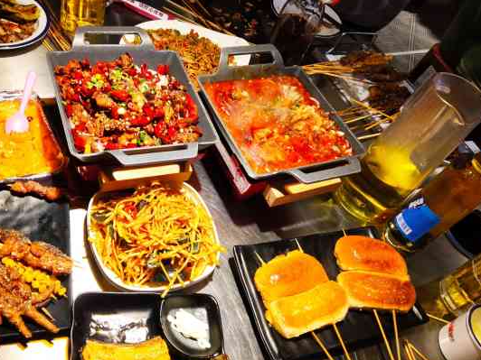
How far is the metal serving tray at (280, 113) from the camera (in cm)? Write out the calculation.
Edge pixels: (222, 48), (323, 180)
Physical size ~ 26.7 cm
Size in pixels = sqrt((323 - 222)**2 + (180 - 48)**2) = 166 px
Focal length ~ 460 px
Depth = focal length * physical size / size in pixels = 460 * 26.7 / 166 = 74.0 cm
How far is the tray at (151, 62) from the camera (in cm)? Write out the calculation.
Edge pixels: (55, 98), (200, 100)
Physical size ~ 21.3 cm
Size in pixels = sqrt((200 - 55)**2 + (100 - 98)**2) = 145 px
Depth = focal length * physical size / size in pixels = 460 * 21.3 / 145 = 67.6 cm
